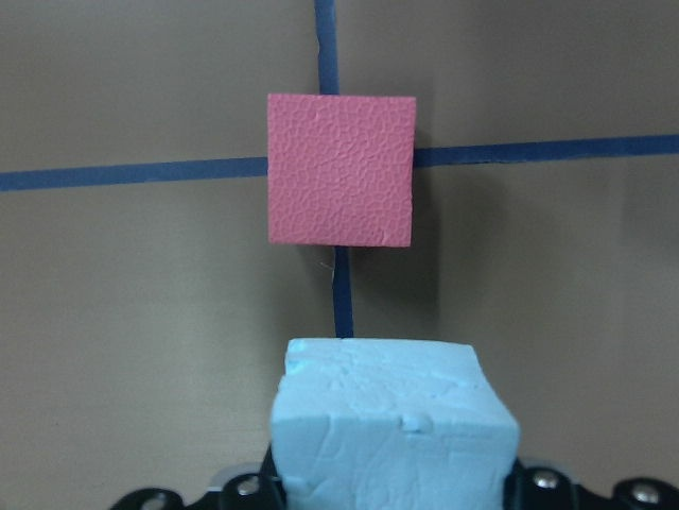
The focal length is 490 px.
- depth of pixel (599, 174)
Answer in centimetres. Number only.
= 25.7
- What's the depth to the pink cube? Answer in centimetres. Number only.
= 19.8
